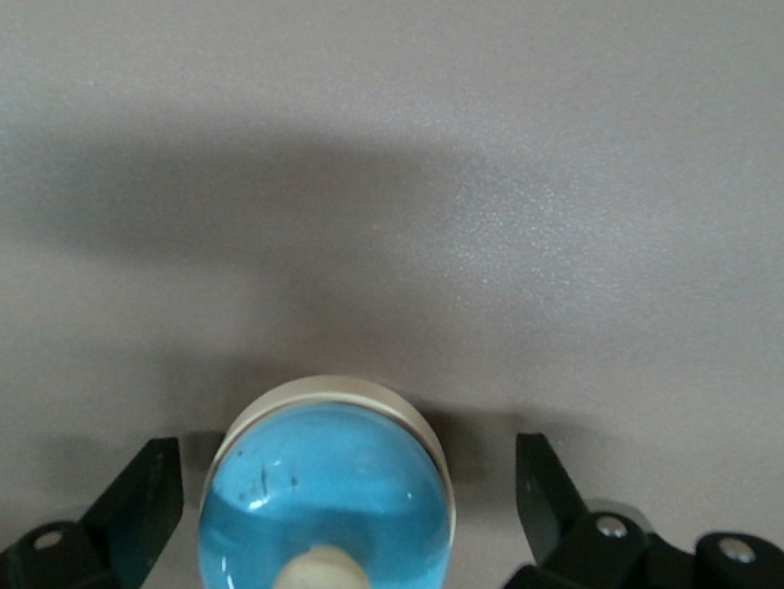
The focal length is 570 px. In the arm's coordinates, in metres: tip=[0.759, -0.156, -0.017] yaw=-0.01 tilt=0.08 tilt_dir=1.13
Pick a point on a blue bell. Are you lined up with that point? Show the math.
Blue bell: at (325, 502)
Where the gripper would land: (348, 445)
Error right in the picture ≈ -0.003 m
Error up in the picture ≈ 0.007 m, after correcting for the viewing angle (in raw pixels, the point is below the landing spot)
Picture right, in the arm's axes = (cos(yaw), sin(yaw)) = (cos(-0.01), sin(-0.01)) = (1.000, -0.010)
Picture up, in the arm's axes = (-sin(yaw), cos(yaw)) = (0.010, 1.000)
Move = error right × picture right + error up × picture up = -0.003 × (1.000, -0.010) + 0.007 × (0.010, 1.000) = (-0.003, 0.007) m
Goal = tip + move = (0.759, -0.156) + (-0.003, 0.007) = (0.756, -0.149) m
Length of the move = √((-0.003)² + 0.007²) = 0.008 m
Lined up (within 0.02 m)? 0.008 < 0.02, so yes
